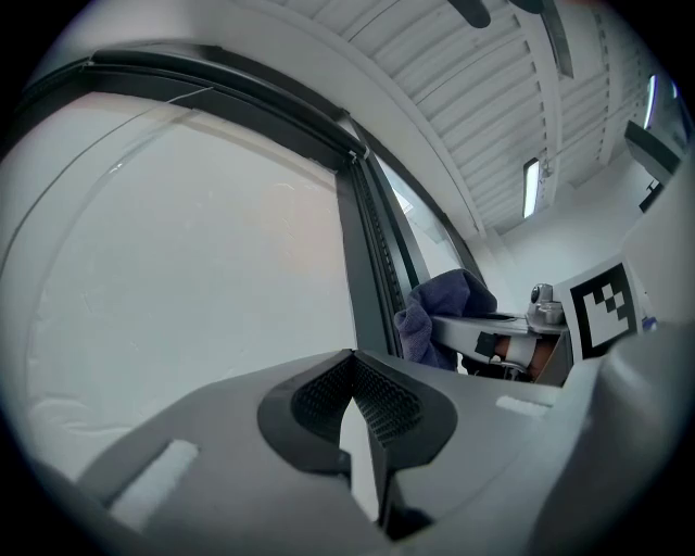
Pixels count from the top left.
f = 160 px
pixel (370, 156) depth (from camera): 41.2 cm
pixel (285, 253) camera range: 21.4 cm
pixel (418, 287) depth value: 16.9 cm
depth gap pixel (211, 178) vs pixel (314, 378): 10.5 cm
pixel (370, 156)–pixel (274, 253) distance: 40.9 cm
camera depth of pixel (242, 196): 20.1 cm
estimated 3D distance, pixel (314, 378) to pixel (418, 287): 13.9 cm
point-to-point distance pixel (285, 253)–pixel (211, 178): 16.2 cm
